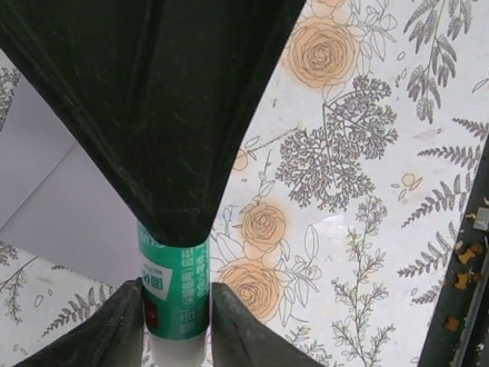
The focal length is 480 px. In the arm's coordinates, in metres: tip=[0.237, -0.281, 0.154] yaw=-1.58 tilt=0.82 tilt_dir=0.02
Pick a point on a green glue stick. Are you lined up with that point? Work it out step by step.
Green glue stick: pixel (176, 273)
Where the gripper would land if it went straight down: (176, 293)
Offset right in the picture ≈ 0.001 m
Offset up in the picture ≈ 0.009 m
Picture right, in the arm's axes = (cos(yaw), sin(yaw)) = (cos(-1.58), sin(-1.58)) = (-0.009, -1.000)
Picture up, in the arm's axes = (-sin(yaw), cos(yaw)) = (1.000, -0.009)
Move = offset right × picture right + offset up × picture up = 0.001 × (-0.009, -1.000) + 0.009 × (1.000, -0.009) = (0.009, -0.001) m
New position = tip + move = (0.237, -0.281) + (0.009, -0.001) = (0.246, -0.282) m
Length of the move = √(0.009² + (-0.001)²) = 0.009 m
Lined up (within 0.02 m)? 0.009 < 0.02, so yes
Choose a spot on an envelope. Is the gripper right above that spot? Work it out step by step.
Envelope: pixel (51, 208)
Where the gripper would land if it went straight down: (176, 293)
Offset right in the picture ≈ -0.082 m
Offset up in the picture ≈ 0.026 m
Picture right, in the arm's axes = (cos(yaw), sin(yaw)) = (cos(-1.58), sin(-1.58)) = (-0.009, -1.000)
Picture up, in the arm's axes = (-sin(yaw), cos(yaw)) = (1.000, -0.009)
Move = offset right × picture right + offset up × picture up = -0.082 × (-0.009, -1.000) + 0.026 × (1.000, -0.009) = (0.027, 0.082) m
New position = tip + move = (0.237, -0.281) + (0.027, 0.082) = (0.264, -0.199) m
Length of the move = √(0.027² + 0.082²) = 0.086 m
Lined up (within 0.02 m)? 0.086 ≥ 0.02, so no
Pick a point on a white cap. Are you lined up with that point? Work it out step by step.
White cap: pixel (179, 356)
Where the gripper would land if it went straight down: (176, 293)
Offset right in the picture ≈ 0.001 m
Offset up in the picture ≈ -0.018 m
Picture right, in the arm's axes = (cos(yaw), sin(yaw)) = (cos(-1.58), sin(-1.58)) = (-0.009, -1.000)
Picture up, in the arm's axes = (-sin(yaw), cos(yaw)) = (1.000, -0.009)
Move = offset right × picture right + offset up × picture up = 0.001 × (-0.009, -1.000) + (-0.018) × (1.000, -0.009) = (-0.018, -0.001) m
New position = tip + move = (0.237, -0.281) + (-0.018, -0.001) = (0.219, -0.282) m
Length of the move = √((-0.018)² + (-0.001)²) = 0.018 m
Lined up (within 0.02 m)? 0.018 < 0.02, so yes
